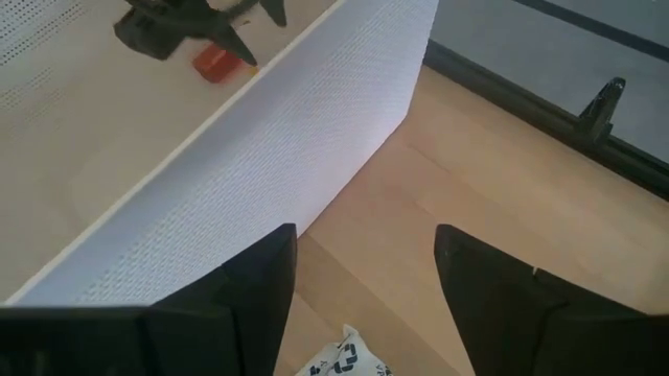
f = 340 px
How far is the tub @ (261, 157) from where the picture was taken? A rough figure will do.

The tub @ (261, 157) is at a depth of 18 cm.

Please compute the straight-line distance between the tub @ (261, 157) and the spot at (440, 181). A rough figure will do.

A straight line from the tub @ (261, 157) to the spot at (440, 181) would be 22 cm long.

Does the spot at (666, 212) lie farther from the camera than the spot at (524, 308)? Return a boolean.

True

